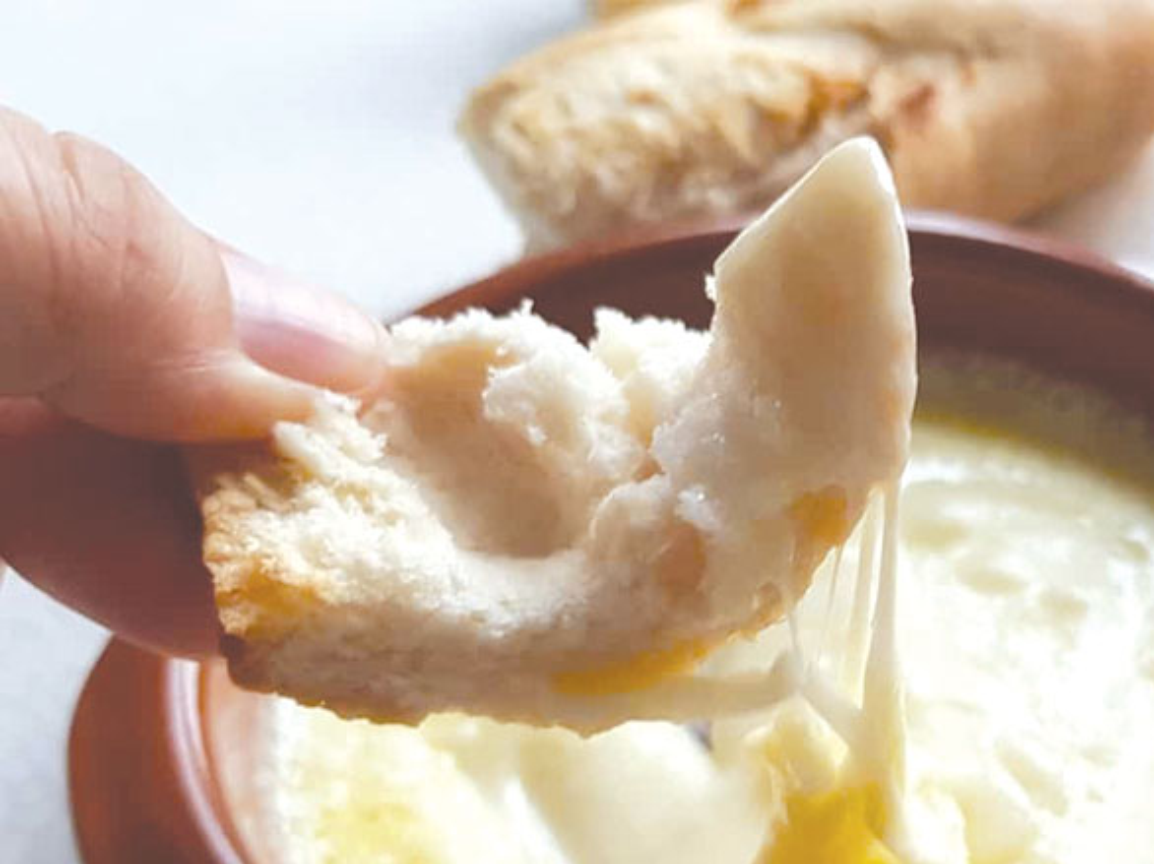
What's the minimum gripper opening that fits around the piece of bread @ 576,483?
About 3.9 cm.

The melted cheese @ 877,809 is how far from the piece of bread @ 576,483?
About 4.6 cm.

